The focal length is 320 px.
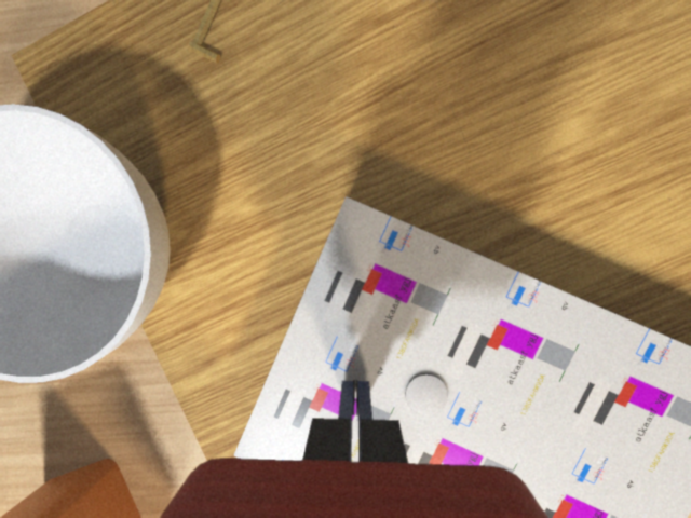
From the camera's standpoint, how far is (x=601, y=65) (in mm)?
188

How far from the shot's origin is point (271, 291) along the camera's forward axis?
20.9 centimetres

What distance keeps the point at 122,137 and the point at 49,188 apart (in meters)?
0.055

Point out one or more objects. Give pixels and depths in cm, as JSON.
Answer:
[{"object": "book", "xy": [497, 365], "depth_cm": 17.1}, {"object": "hex key", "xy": [203, 32], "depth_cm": 19.7}, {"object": "bowl", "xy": [71, 246], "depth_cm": 21.1}, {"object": "coin", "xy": [427, 394], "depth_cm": 17.2}]

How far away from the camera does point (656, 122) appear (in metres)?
0.188

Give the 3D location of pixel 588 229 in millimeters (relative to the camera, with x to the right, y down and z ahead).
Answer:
(150, -18, 195)

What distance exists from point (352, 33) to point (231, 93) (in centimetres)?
8.5

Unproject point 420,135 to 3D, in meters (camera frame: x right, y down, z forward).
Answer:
(0.047, -0.077, 0.197)

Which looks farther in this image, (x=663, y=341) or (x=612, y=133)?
(x=612, y=133)

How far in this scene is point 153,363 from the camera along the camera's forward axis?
0.714 ft

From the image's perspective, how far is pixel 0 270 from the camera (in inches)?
7.70

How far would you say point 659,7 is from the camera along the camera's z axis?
18.5cm

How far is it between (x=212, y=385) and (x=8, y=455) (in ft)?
0.538

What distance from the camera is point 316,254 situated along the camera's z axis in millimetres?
205

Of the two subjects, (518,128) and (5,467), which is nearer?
(518,128)

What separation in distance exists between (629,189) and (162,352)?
12.50 inches

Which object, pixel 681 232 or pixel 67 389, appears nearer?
pixel 681 232

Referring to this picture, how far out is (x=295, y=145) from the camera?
0.663ft
